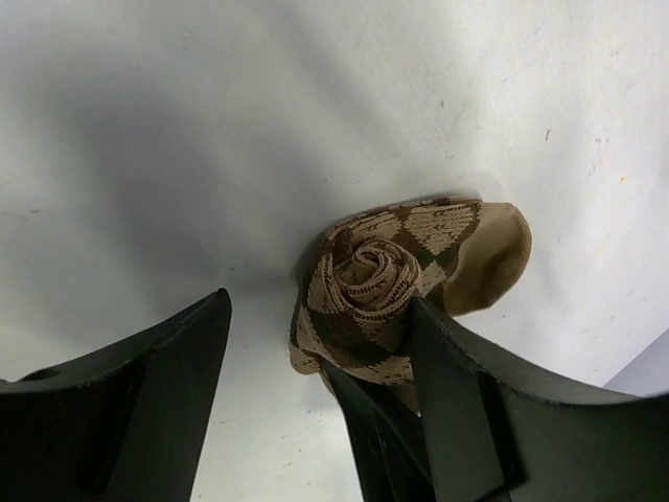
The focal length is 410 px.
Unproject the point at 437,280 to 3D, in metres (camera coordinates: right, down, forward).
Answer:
(0.050, 0.013, 0.195)

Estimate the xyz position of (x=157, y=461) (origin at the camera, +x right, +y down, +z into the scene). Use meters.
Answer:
(-0.040, 0.047, 0.091)

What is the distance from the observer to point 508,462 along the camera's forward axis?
0.212ft

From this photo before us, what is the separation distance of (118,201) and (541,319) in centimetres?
33.5

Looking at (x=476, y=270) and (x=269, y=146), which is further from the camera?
(x=476, y=270)

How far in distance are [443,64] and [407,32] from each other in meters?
0.02

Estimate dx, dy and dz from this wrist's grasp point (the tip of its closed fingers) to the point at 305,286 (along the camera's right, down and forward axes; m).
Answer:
(-0.006, -0.004, 0.027)

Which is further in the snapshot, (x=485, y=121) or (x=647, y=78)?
(x=647, y=78)

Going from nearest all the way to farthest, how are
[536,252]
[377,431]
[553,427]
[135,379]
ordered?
[553,427] → [135,379] → [377,431] → [536,252]

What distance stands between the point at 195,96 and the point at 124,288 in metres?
0.07

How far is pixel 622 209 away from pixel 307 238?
0.845 ft

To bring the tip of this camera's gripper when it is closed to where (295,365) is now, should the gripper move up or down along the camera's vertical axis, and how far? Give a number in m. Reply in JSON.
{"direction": "down", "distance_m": 0.037}

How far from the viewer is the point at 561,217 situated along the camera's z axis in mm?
259

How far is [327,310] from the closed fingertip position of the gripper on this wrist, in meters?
0.01

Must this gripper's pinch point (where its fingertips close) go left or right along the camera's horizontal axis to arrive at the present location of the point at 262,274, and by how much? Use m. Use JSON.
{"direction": "left", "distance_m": 0.023}

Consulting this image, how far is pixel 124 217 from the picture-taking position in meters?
0.13

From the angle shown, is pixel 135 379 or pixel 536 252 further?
pixel 536 252

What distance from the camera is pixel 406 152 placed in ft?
0.55

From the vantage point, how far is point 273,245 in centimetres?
16.1

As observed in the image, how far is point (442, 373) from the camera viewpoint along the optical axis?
0.333 feet

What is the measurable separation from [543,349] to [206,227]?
364 mm

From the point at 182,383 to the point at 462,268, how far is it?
0.14 metres

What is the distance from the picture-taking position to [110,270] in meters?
0.14

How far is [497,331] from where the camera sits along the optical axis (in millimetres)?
312

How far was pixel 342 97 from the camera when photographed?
139mm

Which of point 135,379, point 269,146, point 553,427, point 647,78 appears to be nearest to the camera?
point 553,427

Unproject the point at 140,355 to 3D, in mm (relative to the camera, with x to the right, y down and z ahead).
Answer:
(-41, 22, 87)
